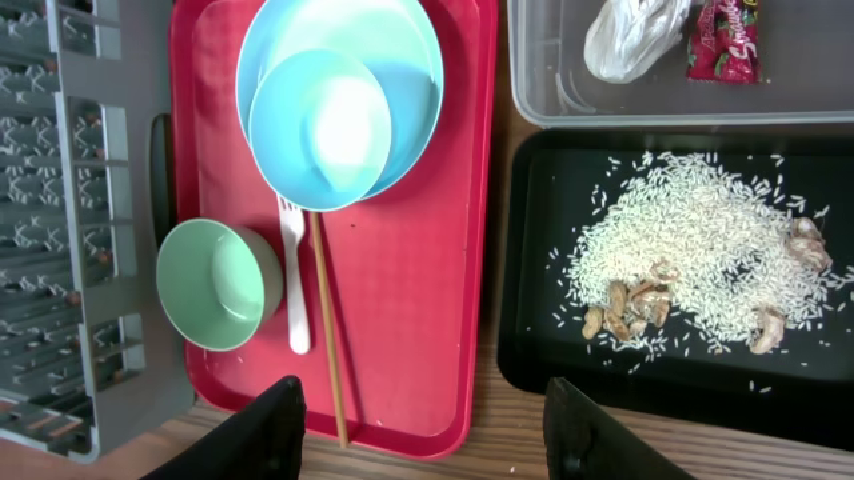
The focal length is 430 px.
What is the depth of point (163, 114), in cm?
40.5
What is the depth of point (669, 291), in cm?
30.5
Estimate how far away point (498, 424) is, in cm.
36.5
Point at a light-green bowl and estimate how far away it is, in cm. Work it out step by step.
Location: (218, 260)
Endpoints: (156, 270), (277, 302)
Size in the image = √((277 − 156)² + (302 − 270)²) = 125 px
Physical size ≈ 11.7 cm
Depth = focal length × physical size / size in the image = 430 × 11.7 / 125 = 40.2 cm
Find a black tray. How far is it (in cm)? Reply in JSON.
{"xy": [691, 388], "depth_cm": 31.3}
